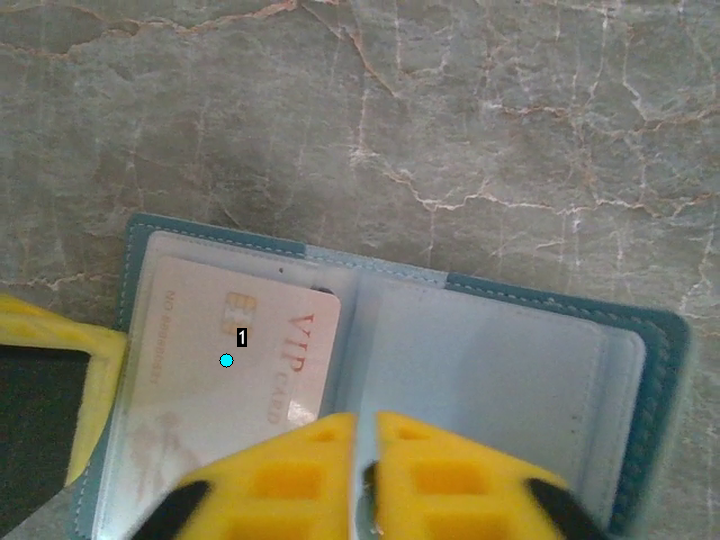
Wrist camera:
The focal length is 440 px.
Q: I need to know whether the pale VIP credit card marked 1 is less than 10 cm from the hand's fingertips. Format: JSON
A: {"result": true}
